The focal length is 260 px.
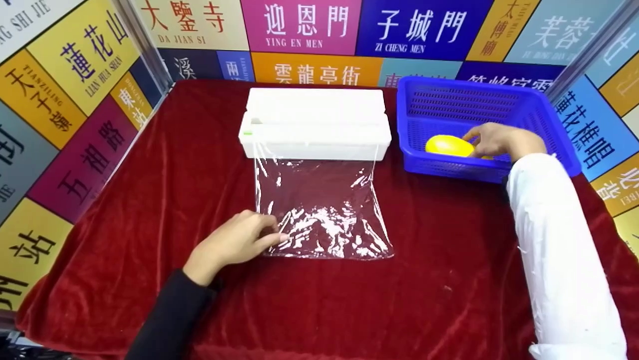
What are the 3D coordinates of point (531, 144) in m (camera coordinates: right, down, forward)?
(0.363, -0.065, 0.438)

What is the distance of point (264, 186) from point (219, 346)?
294mm

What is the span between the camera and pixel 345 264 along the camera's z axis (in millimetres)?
497

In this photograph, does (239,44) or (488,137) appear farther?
(239,44)

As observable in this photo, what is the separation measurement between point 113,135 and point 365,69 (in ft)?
2.32

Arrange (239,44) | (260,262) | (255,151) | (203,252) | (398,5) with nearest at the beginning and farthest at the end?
(203,252), (260,262), (255,151), (398,5), (239,44)

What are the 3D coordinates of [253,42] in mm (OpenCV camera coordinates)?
(-169, -399, 744)

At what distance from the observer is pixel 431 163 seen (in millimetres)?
561

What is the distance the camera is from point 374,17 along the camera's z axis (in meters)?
0.67

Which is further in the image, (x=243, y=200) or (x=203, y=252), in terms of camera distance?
(x=243, y=200)

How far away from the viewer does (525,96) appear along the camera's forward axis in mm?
636

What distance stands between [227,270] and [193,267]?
0.11 m

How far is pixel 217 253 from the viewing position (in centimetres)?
39.6

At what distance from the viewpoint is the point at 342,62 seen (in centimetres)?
76.7

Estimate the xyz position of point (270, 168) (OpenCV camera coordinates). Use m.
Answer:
(-0.094, -0.035, 0.572)

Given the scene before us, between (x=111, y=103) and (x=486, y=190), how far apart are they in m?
0.93

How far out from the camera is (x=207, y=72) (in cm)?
82.8

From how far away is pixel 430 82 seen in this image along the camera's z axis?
2.209ft

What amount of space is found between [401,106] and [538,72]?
1.633ft

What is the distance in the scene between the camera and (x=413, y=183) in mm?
608

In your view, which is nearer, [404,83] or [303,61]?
[404,83]

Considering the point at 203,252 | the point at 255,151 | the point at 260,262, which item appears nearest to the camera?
the point at 203,252

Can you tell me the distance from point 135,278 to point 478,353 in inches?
23.82
